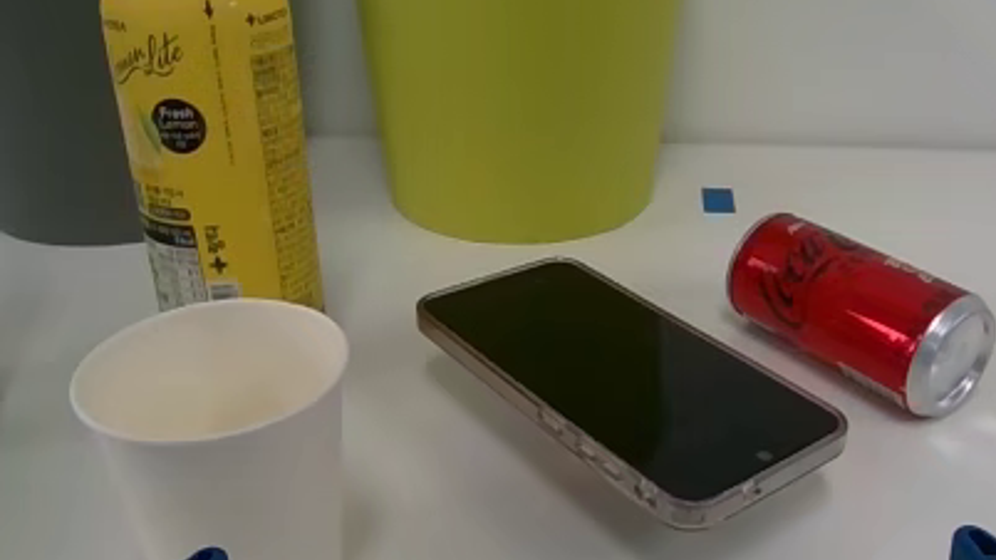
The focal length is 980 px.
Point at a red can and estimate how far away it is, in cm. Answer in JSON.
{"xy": [863, 310], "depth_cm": 38.5}
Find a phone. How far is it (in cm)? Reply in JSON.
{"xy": [635, 387], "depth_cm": 33.9}
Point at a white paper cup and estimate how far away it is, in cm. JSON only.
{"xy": [221, 457], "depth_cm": 23.9}
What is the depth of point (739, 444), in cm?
31.1
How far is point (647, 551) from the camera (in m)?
0.321
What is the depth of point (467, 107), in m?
0.494
